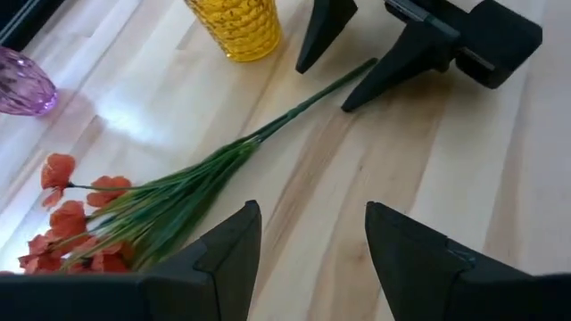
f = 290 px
Q1. Working up from the photo's lower edge, would the yellow vase be met sooner than the red-orange flower @ 58,168?
A1. no

Q2. For someone behind the camera facing the same way, is the red-orange flower @ 58,168 on their left-hand side?
A2. yes

Q3. If this image loads line by line from the top down, which of the yellow vase or the red-orange flower @ 58,168 appears on screen first?
A3. the yellow vase

Q4. Imagine showing someone this image flipped left-to-right; which object would they see farther right, the red-orange flower @ 58,168 or the yellow vase?
A4. the red-orange flower

Q5. Which edge of the image, left or right, is the gripper closer to than the yellow vase is?
A5. right

